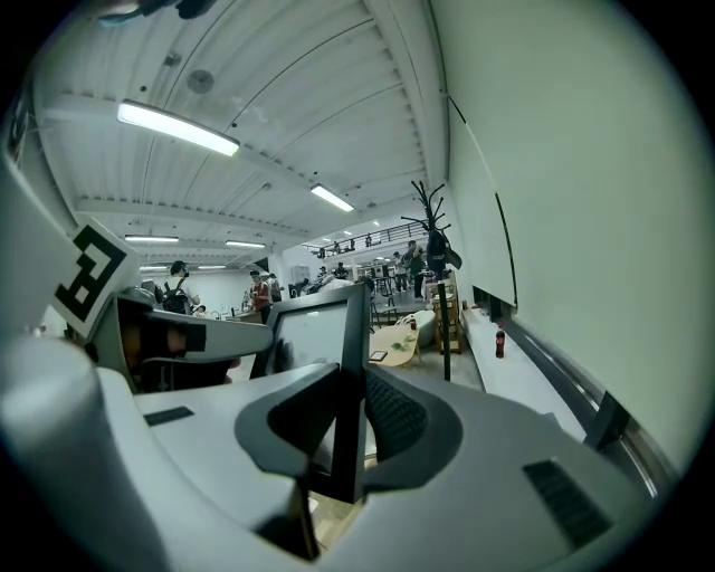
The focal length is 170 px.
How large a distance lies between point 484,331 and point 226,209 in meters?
4.47

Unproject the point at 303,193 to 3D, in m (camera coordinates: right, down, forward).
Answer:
(-0.981, -1.666, 2.867)

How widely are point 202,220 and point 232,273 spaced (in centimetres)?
265.5

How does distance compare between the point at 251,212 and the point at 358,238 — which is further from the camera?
the point at 358,238

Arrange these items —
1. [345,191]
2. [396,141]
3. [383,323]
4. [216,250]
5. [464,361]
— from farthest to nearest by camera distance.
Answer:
[216,250]
[383,323]
[345,191]
[396,141]
[464,361]

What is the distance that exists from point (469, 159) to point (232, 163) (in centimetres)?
271.0

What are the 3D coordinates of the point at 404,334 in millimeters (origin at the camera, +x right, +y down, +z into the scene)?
(500, 527, 1647)

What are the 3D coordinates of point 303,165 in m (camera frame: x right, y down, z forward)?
(-0.763, -1.701, 2.109)

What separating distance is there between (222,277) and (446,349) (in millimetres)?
6059

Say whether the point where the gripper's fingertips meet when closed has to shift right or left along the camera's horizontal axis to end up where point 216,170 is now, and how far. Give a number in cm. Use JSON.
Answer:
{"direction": "left", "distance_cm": 187.6}

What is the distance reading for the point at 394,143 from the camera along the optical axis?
1.91 m

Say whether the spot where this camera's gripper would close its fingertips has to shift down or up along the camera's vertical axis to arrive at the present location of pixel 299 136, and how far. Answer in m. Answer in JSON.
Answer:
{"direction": "up", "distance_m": 1.772}

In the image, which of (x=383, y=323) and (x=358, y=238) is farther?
(x=358, y=238)

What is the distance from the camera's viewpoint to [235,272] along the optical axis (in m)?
4.80

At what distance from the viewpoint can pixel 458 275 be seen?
248.8cm

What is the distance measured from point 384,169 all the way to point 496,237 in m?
2.20

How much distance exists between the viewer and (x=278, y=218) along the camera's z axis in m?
3.67

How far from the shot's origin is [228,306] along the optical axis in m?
4.54

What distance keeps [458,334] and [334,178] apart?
10.115 ft

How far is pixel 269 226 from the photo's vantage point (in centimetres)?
388.4

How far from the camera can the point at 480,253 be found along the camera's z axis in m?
1.54

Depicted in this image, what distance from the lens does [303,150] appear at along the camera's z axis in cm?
180.4

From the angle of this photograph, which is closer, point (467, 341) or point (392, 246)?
point (467, 341)

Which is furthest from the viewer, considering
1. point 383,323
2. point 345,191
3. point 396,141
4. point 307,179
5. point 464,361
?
point 383,323

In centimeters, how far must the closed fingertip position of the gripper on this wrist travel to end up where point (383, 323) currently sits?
355.4

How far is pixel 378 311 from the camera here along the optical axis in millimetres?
3213

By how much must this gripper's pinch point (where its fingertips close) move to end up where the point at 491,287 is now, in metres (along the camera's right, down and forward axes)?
(1.295, -0.008, 1.255)
